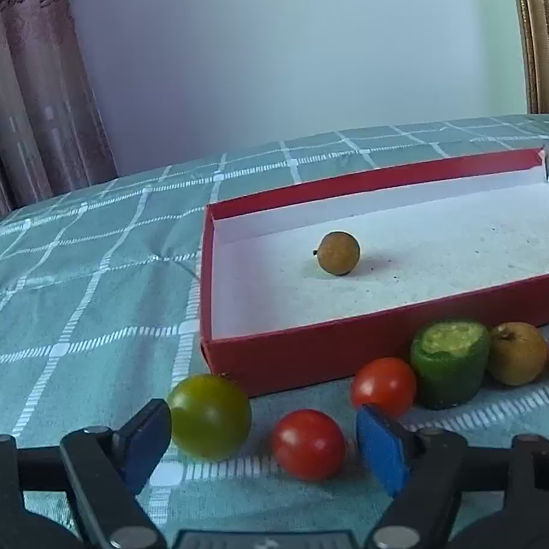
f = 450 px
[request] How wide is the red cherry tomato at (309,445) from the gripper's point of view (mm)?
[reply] 26
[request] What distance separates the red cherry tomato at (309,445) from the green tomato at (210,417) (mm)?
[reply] 38
